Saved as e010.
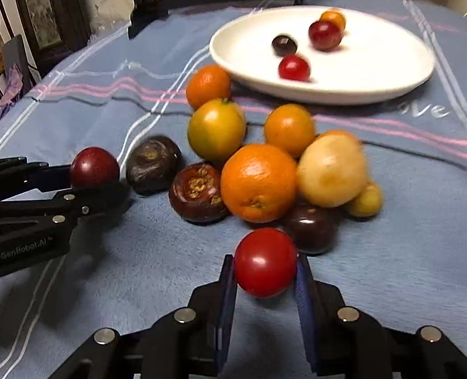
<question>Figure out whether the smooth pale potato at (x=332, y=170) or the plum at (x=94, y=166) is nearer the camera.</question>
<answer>smooth pale potato</answer>
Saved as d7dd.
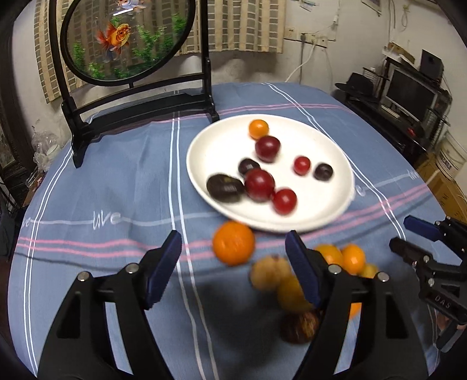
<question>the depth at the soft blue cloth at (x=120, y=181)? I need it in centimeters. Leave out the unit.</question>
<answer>26.1</answer>
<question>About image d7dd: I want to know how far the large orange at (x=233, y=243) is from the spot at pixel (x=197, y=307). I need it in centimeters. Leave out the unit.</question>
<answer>7.9</answer>
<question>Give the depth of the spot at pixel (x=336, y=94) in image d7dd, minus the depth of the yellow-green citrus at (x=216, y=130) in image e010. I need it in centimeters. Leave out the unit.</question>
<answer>91.9</answer>
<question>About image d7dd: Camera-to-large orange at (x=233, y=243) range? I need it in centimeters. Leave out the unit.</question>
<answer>16.9</answer>
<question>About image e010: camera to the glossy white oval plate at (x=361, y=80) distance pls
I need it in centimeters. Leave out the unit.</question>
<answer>24.2</answer>
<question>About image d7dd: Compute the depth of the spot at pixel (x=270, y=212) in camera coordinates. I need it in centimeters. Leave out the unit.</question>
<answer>22.4</answer>
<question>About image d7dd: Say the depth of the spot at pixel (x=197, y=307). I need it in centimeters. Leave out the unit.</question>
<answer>15.3</answer>
